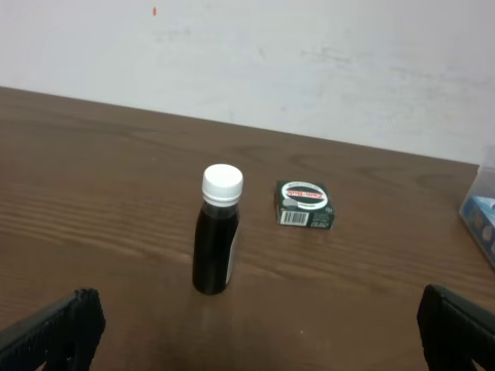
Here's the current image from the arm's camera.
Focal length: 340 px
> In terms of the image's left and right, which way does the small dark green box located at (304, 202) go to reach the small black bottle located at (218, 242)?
left
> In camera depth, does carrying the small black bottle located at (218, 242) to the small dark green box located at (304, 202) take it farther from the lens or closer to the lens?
farther
